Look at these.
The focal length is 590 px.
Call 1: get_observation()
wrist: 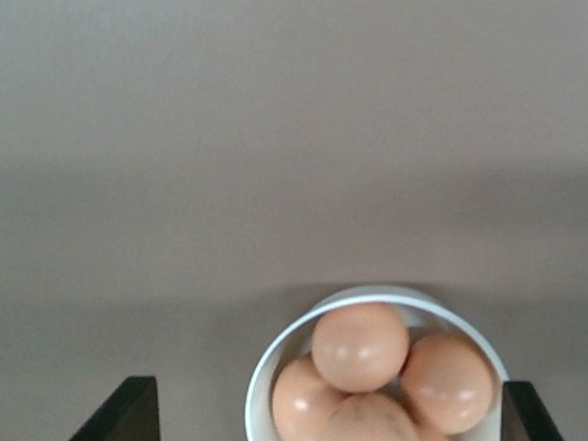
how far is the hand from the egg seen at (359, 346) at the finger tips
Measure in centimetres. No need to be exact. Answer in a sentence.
The gap from the gripper tips to the egg seen at (359, 346) is around 8 centimetres.
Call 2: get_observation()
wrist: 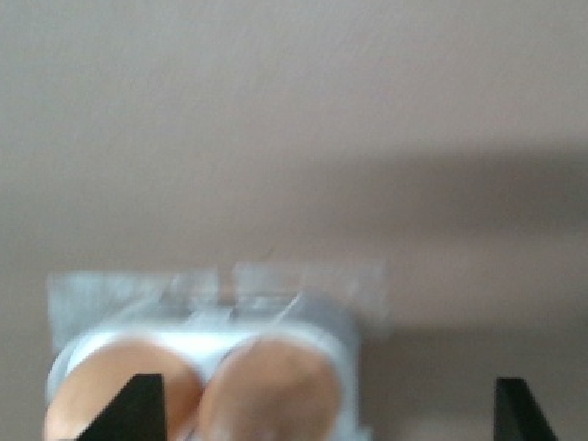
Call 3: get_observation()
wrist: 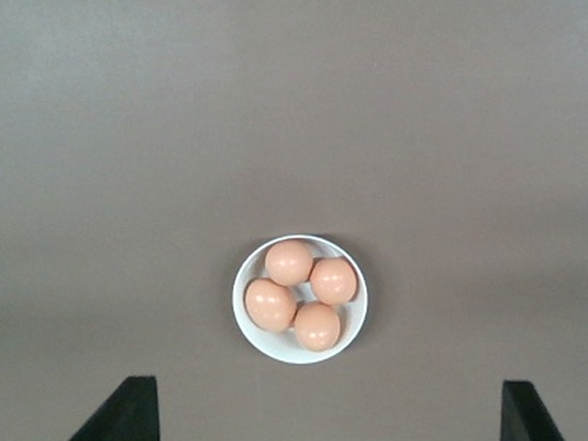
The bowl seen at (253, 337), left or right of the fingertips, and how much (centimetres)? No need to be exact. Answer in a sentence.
I need to move sideways to line up with the bowl seen at (253, 337), and the move is 9 centimetres to the left.
